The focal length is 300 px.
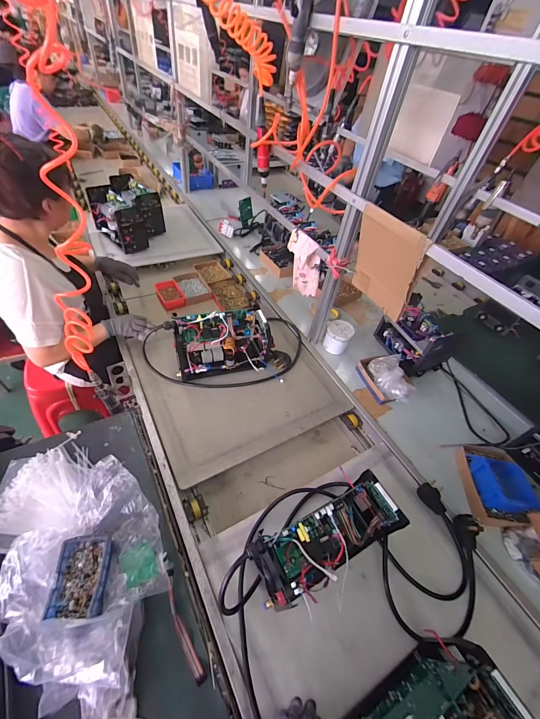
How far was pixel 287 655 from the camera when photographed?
59.8cm

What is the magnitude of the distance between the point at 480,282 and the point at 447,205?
669 millimetres

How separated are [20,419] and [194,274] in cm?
132.9

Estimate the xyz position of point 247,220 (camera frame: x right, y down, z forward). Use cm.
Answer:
(-13.1, -82.4, 179.1)

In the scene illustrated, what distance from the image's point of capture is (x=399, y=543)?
755mm

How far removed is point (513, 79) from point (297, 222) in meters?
0.94

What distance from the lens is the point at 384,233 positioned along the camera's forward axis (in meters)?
0.74

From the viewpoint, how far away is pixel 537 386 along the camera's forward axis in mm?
999

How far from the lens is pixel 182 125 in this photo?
1.71 metres

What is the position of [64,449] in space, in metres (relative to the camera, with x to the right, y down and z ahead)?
(-0.539, 0.236, 0.796)

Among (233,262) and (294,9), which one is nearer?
(294,9)

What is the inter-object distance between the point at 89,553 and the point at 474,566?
0.88 m

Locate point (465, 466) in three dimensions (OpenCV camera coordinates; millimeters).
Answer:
(555, 304, 860)

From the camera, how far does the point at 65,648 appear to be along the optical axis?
540 mm

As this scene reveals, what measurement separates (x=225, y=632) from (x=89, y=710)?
23.9cm

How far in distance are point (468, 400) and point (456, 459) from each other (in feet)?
0.96

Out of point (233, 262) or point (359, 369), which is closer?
point (359, 369)

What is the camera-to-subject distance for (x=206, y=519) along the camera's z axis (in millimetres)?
776

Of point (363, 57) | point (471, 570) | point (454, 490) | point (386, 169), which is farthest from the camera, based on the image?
point (386, 169)

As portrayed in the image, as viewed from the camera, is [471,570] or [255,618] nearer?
[255,618]

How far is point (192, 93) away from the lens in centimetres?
152.9

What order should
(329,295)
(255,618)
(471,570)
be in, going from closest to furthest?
(255,618), (471,570), (329,295)

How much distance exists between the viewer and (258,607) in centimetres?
63.0
